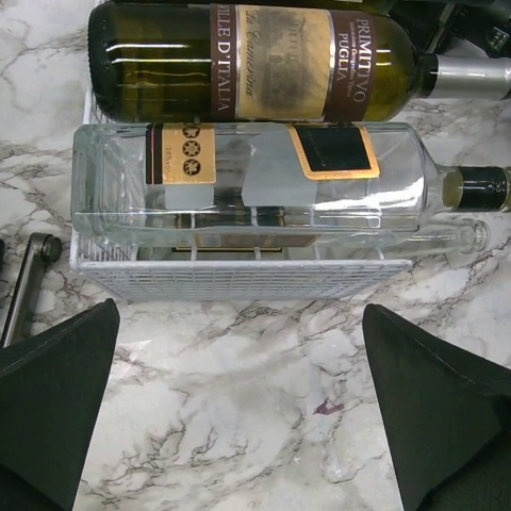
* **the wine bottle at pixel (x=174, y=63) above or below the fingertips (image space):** above
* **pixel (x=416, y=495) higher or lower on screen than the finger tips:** lower
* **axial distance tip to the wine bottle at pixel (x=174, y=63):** 0.164m
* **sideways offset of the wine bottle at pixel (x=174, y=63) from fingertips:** left: 0.043m
